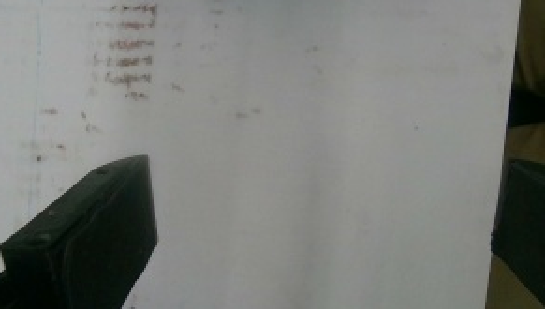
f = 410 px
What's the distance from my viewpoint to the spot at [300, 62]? 9.9 inches
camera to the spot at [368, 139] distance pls 9.9 inches
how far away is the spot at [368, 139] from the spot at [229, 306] 5.4 inches
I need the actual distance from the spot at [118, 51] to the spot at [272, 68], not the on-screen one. 3.9 inches
